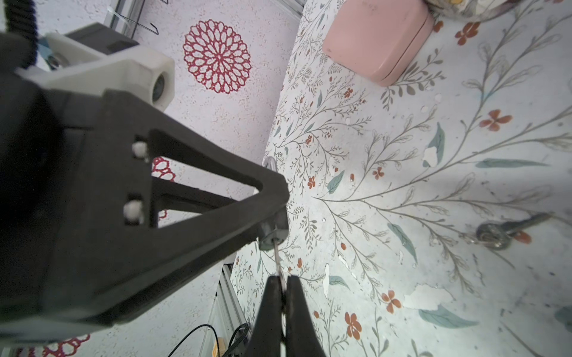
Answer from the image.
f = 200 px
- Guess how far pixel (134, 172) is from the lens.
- The camera is 6.2 centimetres from pixel (134, 172).
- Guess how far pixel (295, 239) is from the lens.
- The camera is 29.2 centimetres from pixel (295, 239).
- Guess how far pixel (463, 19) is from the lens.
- The camera is 16.6 centimetres from pixel (463, 19).
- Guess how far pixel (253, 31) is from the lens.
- The camera is 56.0 centimetres from pixel (253, 31).
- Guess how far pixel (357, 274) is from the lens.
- The camera is 18.9 centimetres from pixel (357, 274).
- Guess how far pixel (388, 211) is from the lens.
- The camera is 17.9 centimetres from pixel (388, 211).
